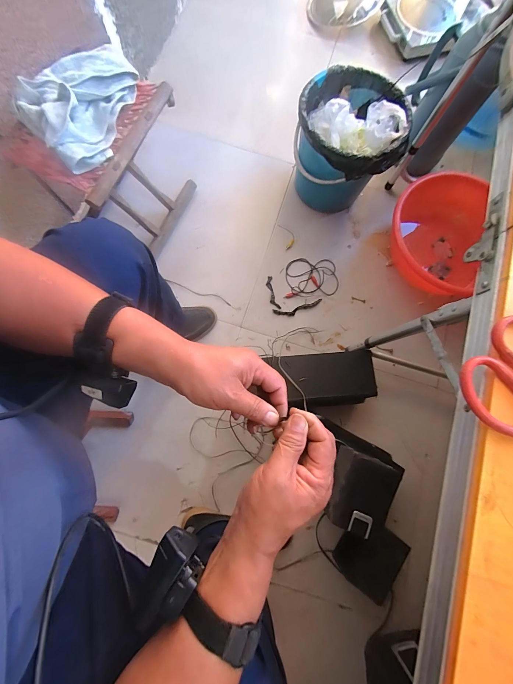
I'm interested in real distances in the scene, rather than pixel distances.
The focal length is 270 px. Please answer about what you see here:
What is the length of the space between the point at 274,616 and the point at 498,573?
68.0 centimetres

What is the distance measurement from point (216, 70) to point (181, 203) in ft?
2.799

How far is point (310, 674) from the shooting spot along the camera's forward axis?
25.04 inches

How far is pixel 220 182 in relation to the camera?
2.926 feet

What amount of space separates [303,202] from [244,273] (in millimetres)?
296

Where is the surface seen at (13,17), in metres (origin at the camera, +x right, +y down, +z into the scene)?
(-0.483, -0.646, 0.547)

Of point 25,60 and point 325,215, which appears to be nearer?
point 25,60

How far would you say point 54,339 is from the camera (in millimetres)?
266

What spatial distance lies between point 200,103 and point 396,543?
1.747 metres

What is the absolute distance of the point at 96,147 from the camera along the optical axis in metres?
0.547

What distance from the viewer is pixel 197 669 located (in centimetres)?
20.9

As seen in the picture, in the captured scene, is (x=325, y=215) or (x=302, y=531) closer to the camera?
(x=302, y=531)

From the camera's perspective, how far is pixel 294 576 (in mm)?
705

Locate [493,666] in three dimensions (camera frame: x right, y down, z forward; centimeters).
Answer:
(18.9, 25.9, 22.0)

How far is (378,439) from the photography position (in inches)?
31.82

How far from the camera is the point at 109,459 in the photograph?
699 millimetres

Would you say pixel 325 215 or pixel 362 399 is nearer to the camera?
pixel 362 399

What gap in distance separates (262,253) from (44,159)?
1.808ft

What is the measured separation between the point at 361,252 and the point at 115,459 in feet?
3.003

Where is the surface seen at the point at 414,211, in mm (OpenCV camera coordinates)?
(481, -397, 834)

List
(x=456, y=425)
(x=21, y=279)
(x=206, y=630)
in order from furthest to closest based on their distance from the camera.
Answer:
(x=456, y=425) > (x=21, y=279) > (x=206, y=630)

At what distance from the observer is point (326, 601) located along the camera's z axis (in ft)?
2.260

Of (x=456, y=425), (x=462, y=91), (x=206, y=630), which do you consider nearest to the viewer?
(x=206, y=630)
